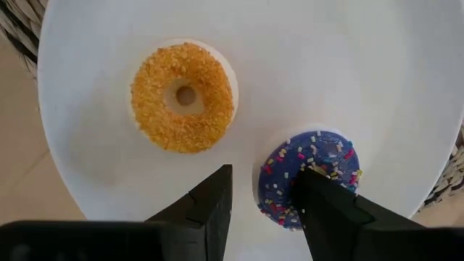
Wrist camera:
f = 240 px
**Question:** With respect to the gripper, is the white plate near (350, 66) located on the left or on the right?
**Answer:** right

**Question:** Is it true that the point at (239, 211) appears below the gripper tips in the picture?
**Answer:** yes

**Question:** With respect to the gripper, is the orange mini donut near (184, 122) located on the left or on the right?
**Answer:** left

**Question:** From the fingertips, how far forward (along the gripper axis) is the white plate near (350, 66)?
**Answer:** 0.040 meters

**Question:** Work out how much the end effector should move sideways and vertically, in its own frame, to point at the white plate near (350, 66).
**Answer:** right 0.055 meters, then up 0.046 meters

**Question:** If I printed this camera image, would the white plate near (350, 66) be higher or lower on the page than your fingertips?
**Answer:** higher

